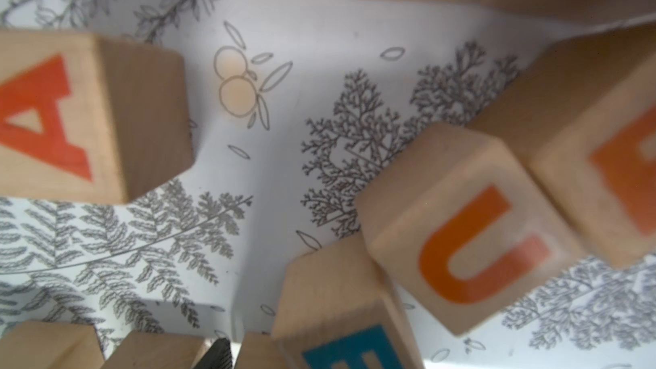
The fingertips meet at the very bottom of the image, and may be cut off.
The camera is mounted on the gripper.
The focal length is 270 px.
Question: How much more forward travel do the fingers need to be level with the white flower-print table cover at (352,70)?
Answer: 0.013 meters

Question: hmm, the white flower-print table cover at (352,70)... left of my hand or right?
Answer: right

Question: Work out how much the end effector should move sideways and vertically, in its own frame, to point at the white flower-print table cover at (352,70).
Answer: right by 0.012 meters, up by 0.084 meters

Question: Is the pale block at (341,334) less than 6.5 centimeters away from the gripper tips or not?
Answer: yes

